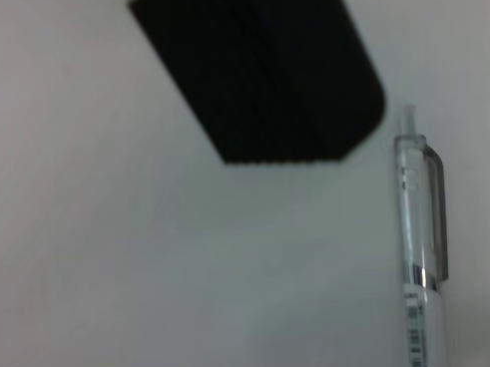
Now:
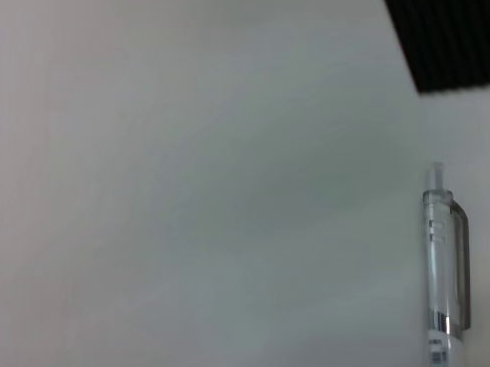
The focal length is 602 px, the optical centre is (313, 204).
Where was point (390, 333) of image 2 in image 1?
[364, 289]
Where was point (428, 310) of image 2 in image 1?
[403, 263]
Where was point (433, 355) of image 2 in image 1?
[409, 310]
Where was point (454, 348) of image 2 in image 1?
[431, 301]
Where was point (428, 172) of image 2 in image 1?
[399, 115]
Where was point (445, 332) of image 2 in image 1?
[421, 285]
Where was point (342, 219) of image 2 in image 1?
[309, 172]
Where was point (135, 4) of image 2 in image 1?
out of view
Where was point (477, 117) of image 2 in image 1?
[449, 53]
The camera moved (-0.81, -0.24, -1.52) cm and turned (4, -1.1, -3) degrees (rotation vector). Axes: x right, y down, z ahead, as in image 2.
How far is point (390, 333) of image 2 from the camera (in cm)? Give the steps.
Match in image 1: (364, 289)
Lens distortion: small
Corrected for the turn = (364, 289) rotated by (-4, 1.1, 3) degrees = (371, 335)
Disparity in x = 371 - 390 = -19 px
Pixels from centre = 371 - 313 = 58 px
Depth = (focal length * move right - pixels from centre * move ahead) / disparity = (602 * (-0.81) - 58 * (-1.52)) / (-19) = (-487.62 - (-88.16)) / (-19) = -399.46 / (-19) = 21.0 cm
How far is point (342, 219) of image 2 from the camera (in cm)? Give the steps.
Match in image 1: (309, 172)
Lens distortion: small
Corrected for the turn = (309, 172) rotated by (-4, 1.1, 3) degrees = (321, 214)
Disparity in x = 321 - 342 = -21 px
Pixels from centre = 321 - 313 = 8 px
Depth = (focal length * move right - pixels from centre * move ahead) / disparity = (602 * (-0.81) - 8 * (-1.52)) / (-21) = (-487.62 - (-12.16)) / (-21) = -475.46 / (-21) = 22.6 cm
